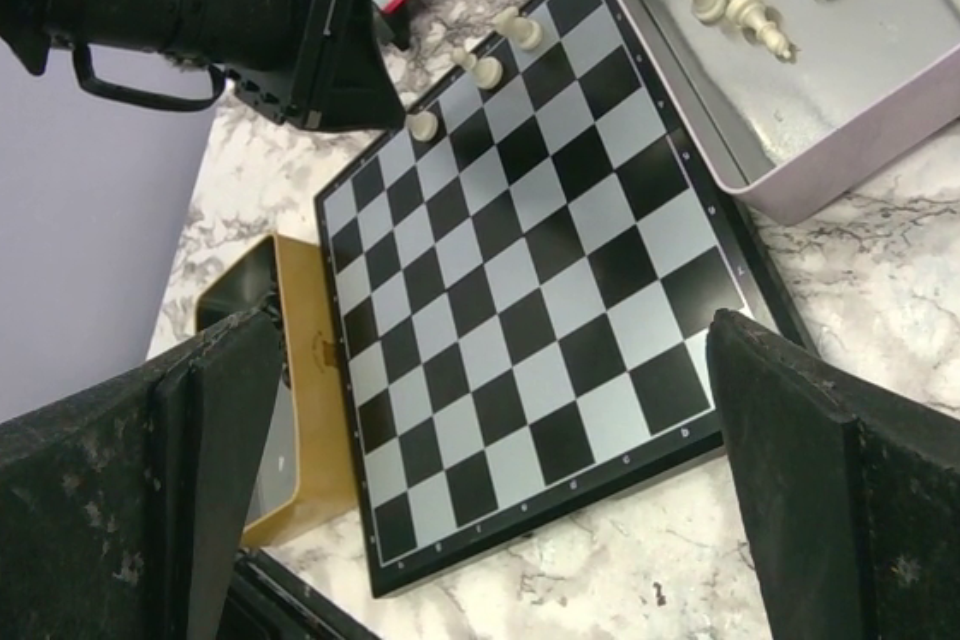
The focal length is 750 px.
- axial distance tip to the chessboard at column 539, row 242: 6.7 inches
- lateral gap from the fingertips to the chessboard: 0.7 inches to the right
